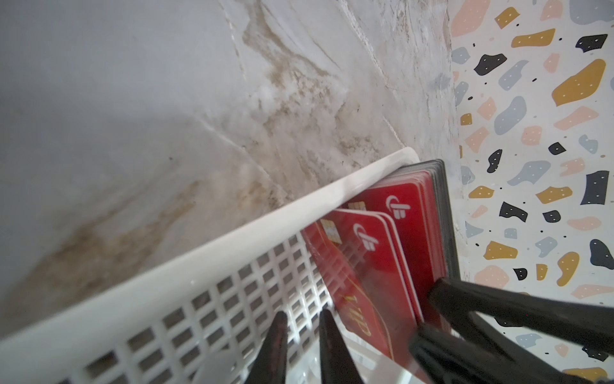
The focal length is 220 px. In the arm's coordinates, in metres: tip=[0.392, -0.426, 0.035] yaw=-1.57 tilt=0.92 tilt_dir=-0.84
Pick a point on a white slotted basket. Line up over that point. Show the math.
White slotted basket: pixel (197, 309)
Spot straight below the gripper: (285, 313)
Offset right in the image: about -0.041 m
Offset up in the image: about 0.012 m
Image right, in the arm's axes = (cos(yaw), sin(yaw)) = (cos(-1.57), sin(-1.57)) = (0.001, -1.000)
Image up, in the arm's axes = (-sin(yaw), cos(yaw)) = (1.000, 0.001)
Move = offset right * image right + offset up * image up = -0.041 * (0.001, -1.000) + 0.012 * (1.000, 0.001) = (0.012, 0.041) m
New position = tip + move = (0.392, -0.426) + (0.012, 0.041) = (0.404, -0.385) m
Length of the move = sqrt(0.012^2 + 0.041^2) = 0.043 m
Lined up to begin with (within 0.02 m)? 0.043 >= 0.02, so no
